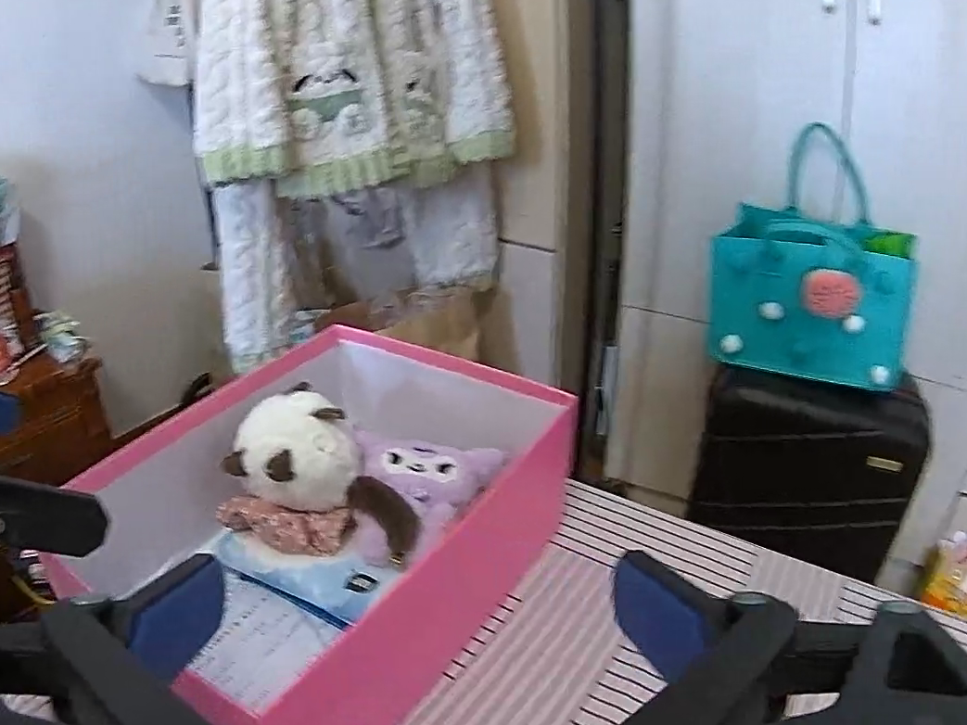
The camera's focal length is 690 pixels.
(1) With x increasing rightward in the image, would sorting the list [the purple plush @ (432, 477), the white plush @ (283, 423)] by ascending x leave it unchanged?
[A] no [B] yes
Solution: A
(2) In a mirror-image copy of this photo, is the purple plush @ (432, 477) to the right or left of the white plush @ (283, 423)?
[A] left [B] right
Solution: A
